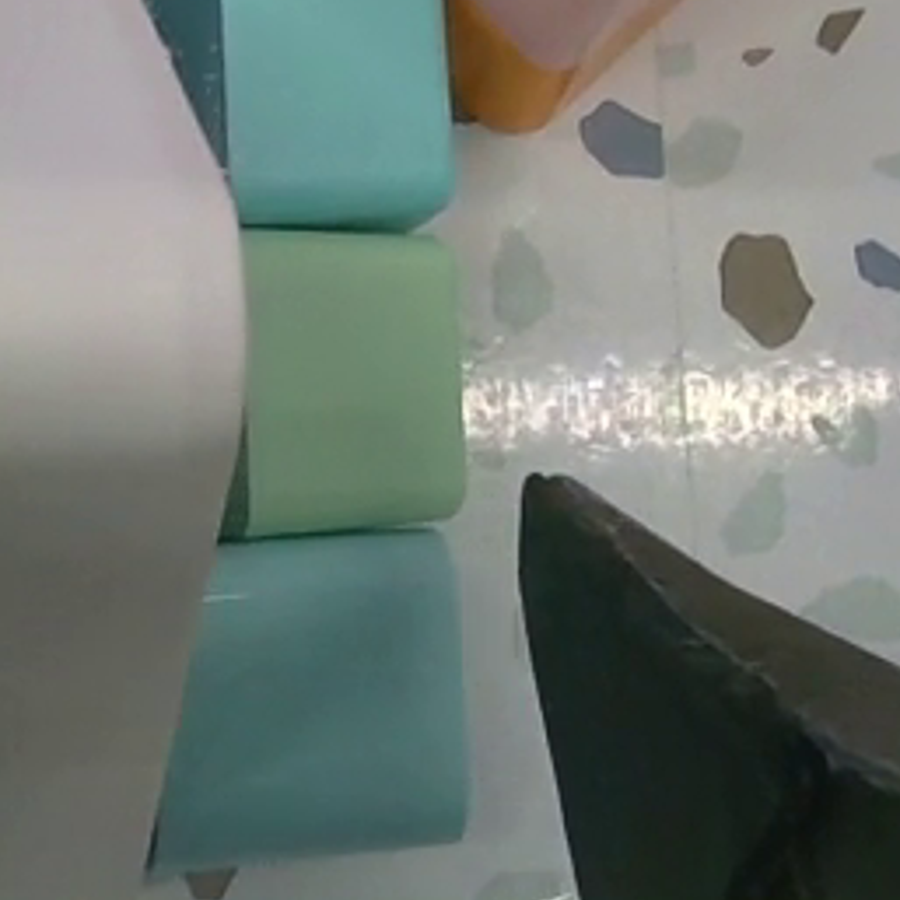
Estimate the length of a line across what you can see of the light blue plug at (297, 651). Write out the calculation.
Actual span: about 4.0 cm
Endpoints: (289, 540), (314, 857)
Span in pixels = sqrt((314 - 289)^2 + (857 - 540)^2) = 318 px
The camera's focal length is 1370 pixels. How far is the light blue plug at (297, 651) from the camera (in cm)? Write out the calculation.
Distance from the camera = focal length * actual span / span in pixels = 1370 * 4.0 / 318 = 17.2 cm
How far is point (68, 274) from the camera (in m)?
0.103
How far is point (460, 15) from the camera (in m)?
0.202
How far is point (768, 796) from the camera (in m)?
0.086
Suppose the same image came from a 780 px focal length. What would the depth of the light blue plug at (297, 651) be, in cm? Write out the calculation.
Distance from the camera = focal length * actual span / span in pixels = 780 * 4.0 / 318 = 9.8 cm
